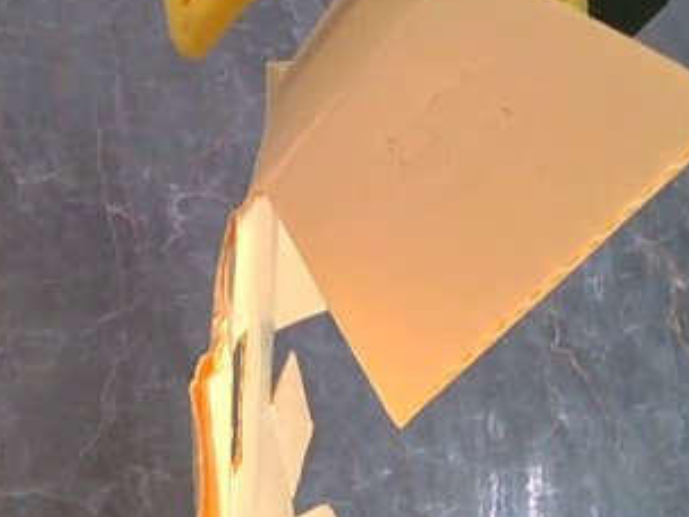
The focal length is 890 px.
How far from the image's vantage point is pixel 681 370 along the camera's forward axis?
0.46m

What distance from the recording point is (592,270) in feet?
1.54

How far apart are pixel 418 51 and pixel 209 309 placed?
0.935 ft

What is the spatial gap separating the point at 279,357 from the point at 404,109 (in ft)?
0.91

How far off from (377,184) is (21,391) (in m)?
0.28

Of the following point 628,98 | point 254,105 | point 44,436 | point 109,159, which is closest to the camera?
point 628,98

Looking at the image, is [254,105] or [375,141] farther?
[254,105]

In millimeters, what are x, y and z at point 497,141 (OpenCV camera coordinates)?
(20, -15, 123)

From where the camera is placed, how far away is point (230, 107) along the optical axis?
45.4 centimetres

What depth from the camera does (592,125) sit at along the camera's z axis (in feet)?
0.38

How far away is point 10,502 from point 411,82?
0.28m

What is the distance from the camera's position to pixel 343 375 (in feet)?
1.33

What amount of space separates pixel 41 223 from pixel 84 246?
23mm

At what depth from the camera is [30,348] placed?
369mm

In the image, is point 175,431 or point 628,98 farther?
point 175,431

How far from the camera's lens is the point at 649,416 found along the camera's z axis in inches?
17.39

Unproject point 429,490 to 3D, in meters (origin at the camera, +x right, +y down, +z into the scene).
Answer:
(0.035, 0.100, 0.394)

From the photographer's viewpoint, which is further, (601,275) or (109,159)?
(601,275)

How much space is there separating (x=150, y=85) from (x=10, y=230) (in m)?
0.11

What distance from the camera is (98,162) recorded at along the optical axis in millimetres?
419

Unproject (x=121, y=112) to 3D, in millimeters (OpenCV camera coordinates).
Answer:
(-111, -73, 434)

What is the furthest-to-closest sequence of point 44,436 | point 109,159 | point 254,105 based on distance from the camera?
1. point 254,105
2. point 109,159
3. point 44,436

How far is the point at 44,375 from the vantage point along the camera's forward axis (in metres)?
0.37
